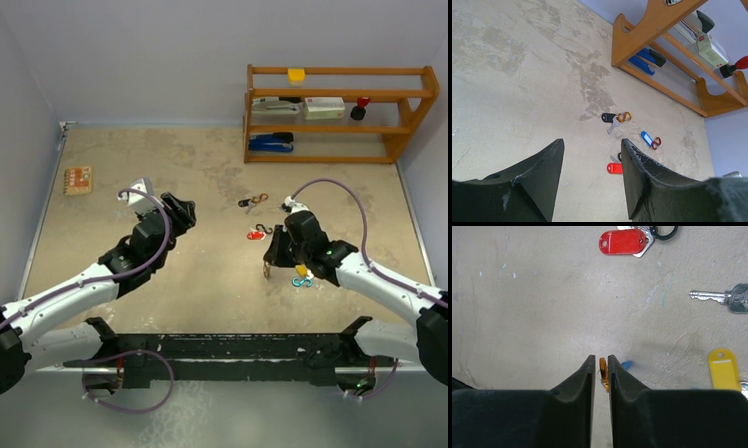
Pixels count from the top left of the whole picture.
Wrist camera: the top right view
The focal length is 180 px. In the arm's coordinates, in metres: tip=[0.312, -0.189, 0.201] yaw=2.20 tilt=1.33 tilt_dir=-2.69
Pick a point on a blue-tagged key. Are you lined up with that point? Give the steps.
Blue-tagged key: at (647, 138)
Spot straight below the gripper: (525, 168)
Error right in the image ≈ 0.292 m
Error up in the image ≈ 0.100 m
Image right, in the arm's axes = (cos(yaw), sin(yaw)) = (cos(2.20), sin(2.20)) = (-0.589, 0.808)
Image up, in the arm's axes = (-sin(yaw), cos(yaw)) = (-0.808, -0.589)
Move = error right · image right + error up · image up = 0.292 · (-0.589, 0.808) + 0.100 · (-0.808, -0.589) = (-0.253, 0.177) m
Target = tip + move = (0.312, -0.189) + (-0.253, 0.177) = (0.059, -0.012) m
Distance to move = √((-0.253)² + 0.177²) = 0.309 m
Lined up (within 0.02 m)? 0.309 ≥ 0.02, so no
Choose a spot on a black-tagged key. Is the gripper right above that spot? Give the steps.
Black-tagged key: at (608, 117)
Spot straight below the gripper: (525, 168)
Error right in the image ≈ 0.162 m
Error up in the image ≈ 0.127 m
Image right, in the arm's axes = (cos(yaw), sin(yaw)) = (cos(2.20), sin(2.20)) = (-0.589, 0.808)
Image up, in the arm's axes = (-sin(yaw), cos(yaw)) = (-0.808, -0.589)
Move = error right · image right + error up · image up = 0.162 · (-0.589, 0.808) + 0.127 · (-0.808, -0.589) = (-0.198, 0.056) m
Target = tip + move = (0.312, -0.189) + (-0.198, 0.056) = (0.114, -0.133) m
Distance to move = √((-0.198)² + 0.056²) = 0.206 m
Lined up (within 0.02 m)? 0.206 ≥ 0.02, so no
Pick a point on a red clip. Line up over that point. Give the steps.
Red clip: at (656, 143)
Spot straight below the gripper: (525, 168)
Error right in the image ≈ 0.328 m
Error up in the image ≈ 0.094 m
Image right, in the arm's axes = (cos(yaw), sin(yaw)) = (cos(2.20), sin(2.20)) = (-0.589, 0.808)
Image up, in the arm's axes = (-sin(yaw), cos(yaw)) = (-0.808, -0.589)
Move = error right · image right + error up · image up = 0.328 · (-0.589, 0.808) + 0.094 · (-0.808, -0.589) = (-0.269, 0.210) m
Target = tip + move = (0.312, -0.189) + (-0.269, 0.210) = (0.043, 0.021) m
Distance to move = √((-0.269)² + 0.210²) = 0.341 m
Lined up to begin with (within 0.02 m)? 0.341 ≥ 0.02, so no
